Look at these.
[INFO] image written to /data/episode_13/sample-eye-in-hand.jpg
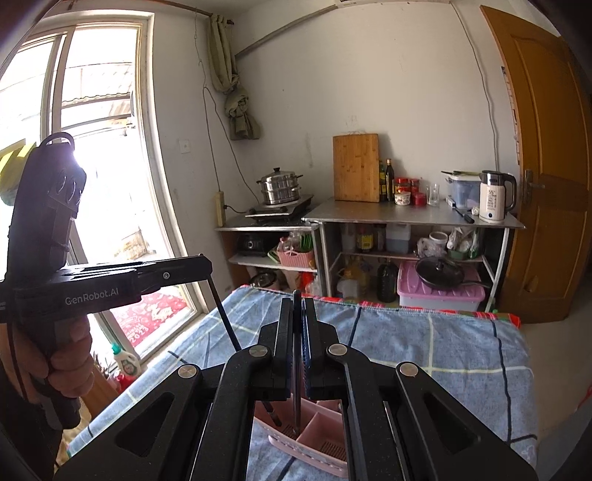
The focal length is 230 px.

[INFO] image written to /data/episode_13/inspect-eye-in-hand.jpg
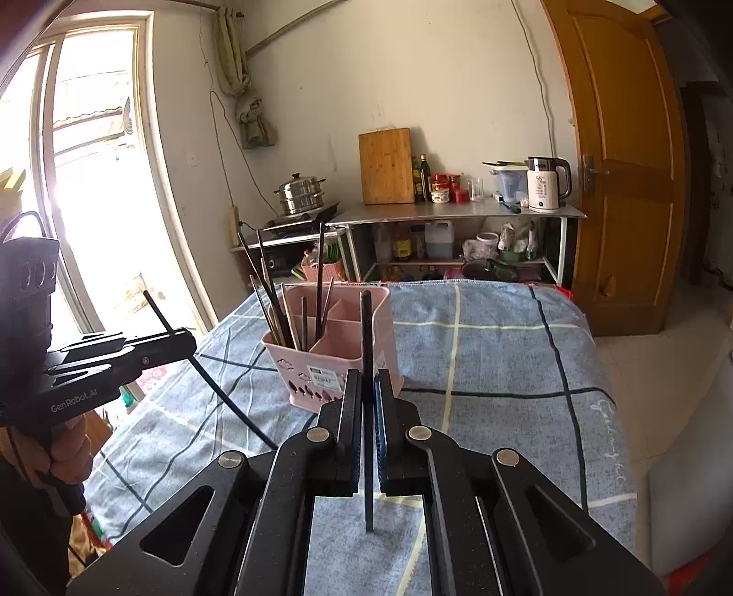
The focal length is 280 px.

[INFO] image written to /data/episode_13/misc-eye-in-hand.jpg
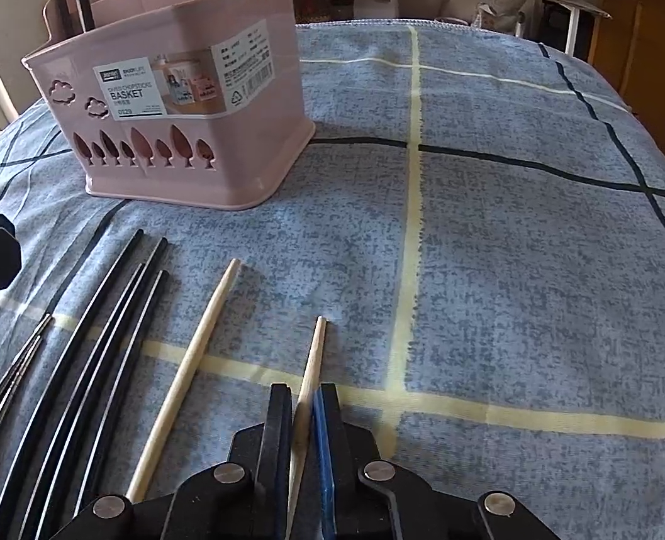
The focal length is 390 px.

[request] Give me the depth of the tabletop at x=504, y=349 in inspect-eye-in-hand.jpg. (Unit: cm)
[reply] 38.4 cm
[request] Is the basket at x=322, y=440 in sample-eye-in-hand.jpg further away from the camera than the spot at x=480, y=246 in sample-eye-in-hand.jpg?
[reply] no
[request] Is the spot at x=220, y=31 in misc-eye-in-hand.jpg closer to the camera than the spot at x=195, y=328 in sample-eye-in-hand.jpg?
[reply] yes
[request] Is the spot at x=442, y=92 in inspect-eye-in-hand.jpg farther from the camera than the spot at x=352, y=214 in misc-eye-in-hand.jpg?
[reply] yes
